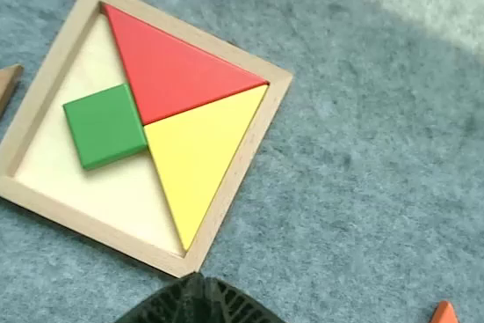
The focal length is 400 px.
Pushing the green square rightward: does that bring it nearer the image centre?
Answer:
yes
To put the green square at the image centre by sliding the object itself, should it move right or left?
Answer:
right
